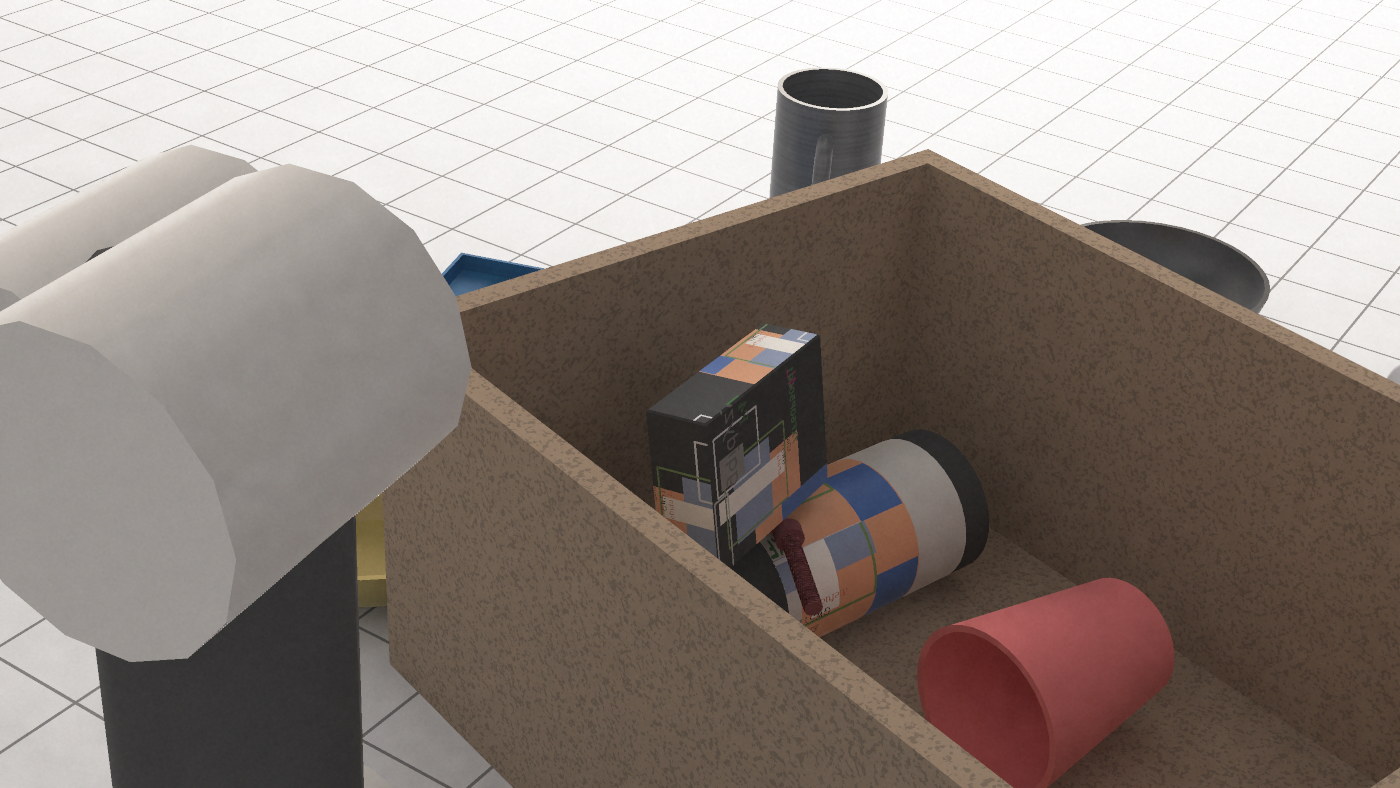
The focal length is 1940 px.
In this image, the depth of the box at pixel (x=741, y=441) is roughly 0.765 m.
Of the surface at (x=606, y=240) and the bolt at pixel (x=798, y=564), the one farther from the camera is the surface at (x=606, y=240).
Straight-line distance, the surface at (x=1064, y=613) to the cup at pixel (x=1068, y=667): 0.029 m.
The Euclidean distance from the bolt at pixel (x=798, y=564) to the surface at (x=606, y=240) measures 0.446 m.
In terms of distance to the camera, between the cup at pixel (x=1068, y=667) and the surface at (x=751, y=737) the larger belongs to the cup at pixel (x=1068, y=667).
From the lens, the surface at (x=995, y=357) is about 0.906 m away.
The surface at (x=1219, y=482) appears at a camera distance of 0.820 m.
